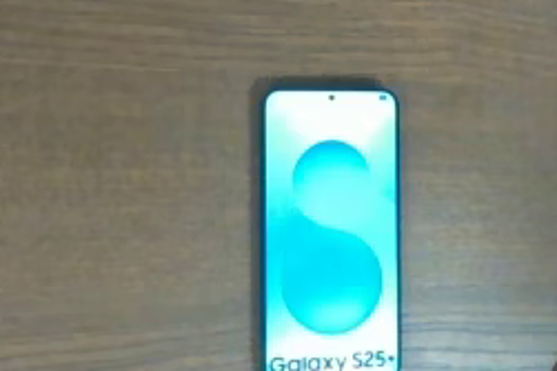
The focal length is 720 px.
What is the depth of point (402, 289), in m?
0.404
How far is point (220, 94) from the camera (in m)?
0.387
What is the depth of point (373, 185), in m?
0.392
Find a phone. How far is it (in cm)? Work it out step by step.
Location: (327, 125)
Edge pixels: (262, 237), (398, 237)
Apparent span = 398 - 262 = 136 px
Physical span ~ 7.4 cm
Distance from the camera = focal length * physical span / apparent span = 720 * 7.4 / 136 = 39.2 cm
